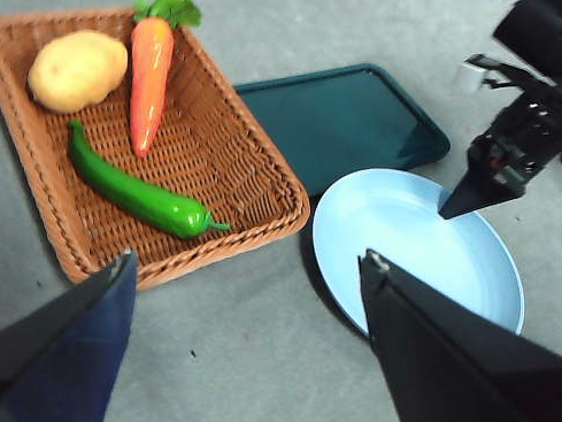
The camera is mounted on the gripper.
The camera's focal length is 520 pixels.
<question>If arms enter from the left and right edges of the photo and the nearer arm always does the grasp, should the right arm take the carrot at x=147, y=82?
Options: yes | no</question>
<answer>no</answer>
<question>In an unaltered print of this photo, which half, left or right, should you tell a friend to check for the carrot at x=147, y=82?
Options: right | left</question>
<answer>left</answer>
